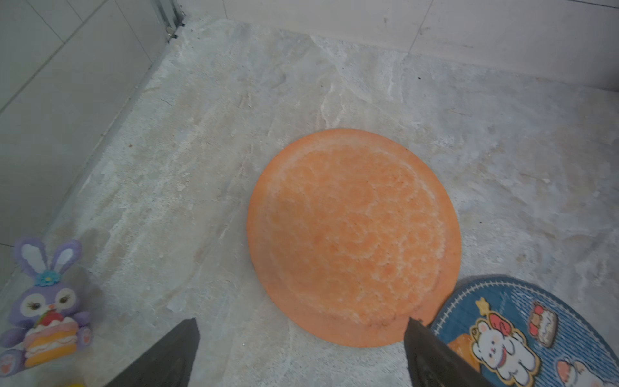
The lateral correction needed for the plain orange coaster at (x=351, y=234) is to the right.
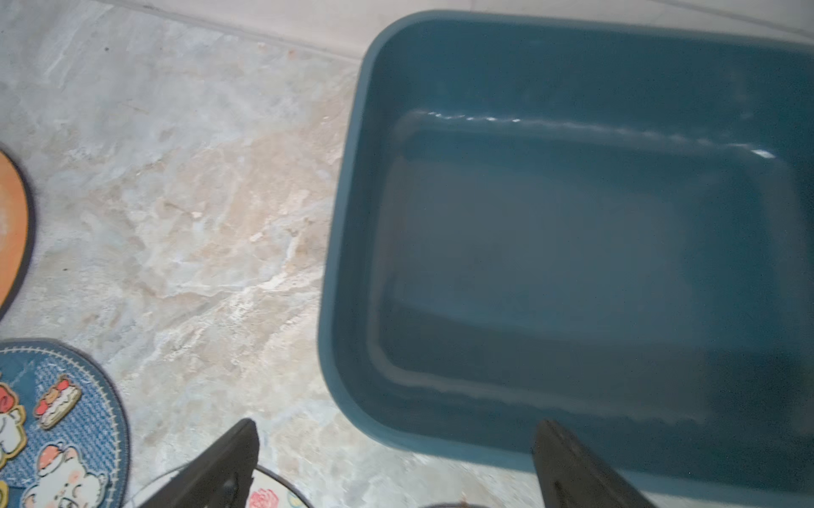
The lateral correction needed for the teal storage box at (x=572, y=241) is to the right.
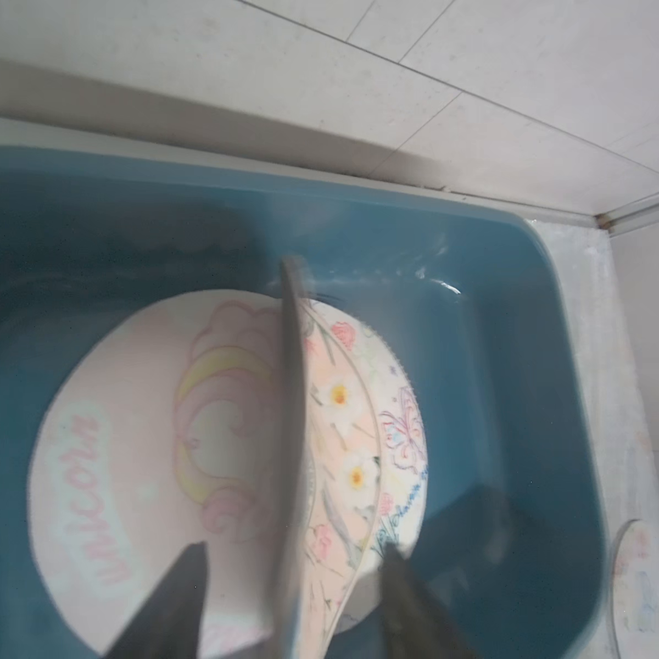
The lateral correction needed for the floral coaster at (x=342, y=410) is to the right.
